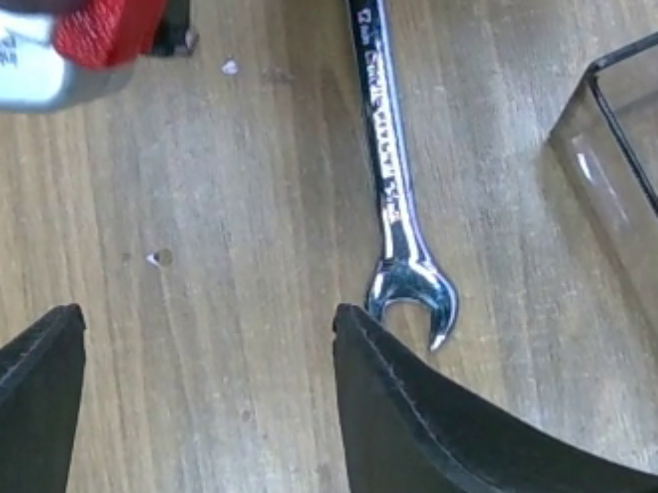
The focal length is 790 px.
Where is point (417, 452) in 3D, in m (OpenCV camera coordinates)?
(0.009, 0.021, 0.082)

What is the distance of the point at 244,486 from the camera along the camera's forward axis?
26.1 cm

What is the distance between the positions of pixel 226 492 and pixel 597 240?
0.471 ft

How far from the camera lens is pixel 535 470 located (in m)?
0.07

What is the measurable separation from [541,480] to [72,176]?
9.23 inches

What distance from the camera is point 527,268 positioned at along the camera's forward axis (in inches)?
9.91

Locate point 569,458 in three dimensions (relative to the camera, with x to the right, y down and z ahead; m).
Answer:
(0.023, 0.021, 0.080)

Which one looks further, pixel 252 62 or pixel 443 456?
pixel 252 62

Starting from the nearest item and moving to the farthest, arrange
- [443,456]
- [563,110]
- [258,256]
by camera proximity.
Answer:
[443,456], [563,110], [258,256]

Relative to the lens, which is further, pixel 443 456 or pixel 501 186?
pixel 501 186

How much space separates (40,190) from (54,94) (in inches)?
6.82

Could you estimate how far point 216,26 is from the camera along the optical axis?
0.27m

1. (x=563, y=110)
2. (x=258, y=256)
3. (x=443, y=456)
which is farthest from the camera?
(x=258, y=256)

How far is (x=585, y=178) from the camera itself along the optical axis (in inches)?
9.85

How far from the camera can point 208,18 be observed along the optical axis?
0.27m

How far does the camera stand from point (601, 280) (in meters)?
0.25

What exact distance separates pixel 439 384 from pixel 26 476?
5.8 cm

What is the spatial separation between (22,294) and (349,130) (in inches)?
5.14

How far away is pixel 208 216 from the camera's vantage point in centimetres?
26.6

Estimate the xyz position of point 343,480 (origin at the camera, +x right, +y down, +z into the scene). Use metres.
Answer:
(0.004, 0.075, 0.257)

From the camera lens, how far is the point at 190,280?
265 millimetres
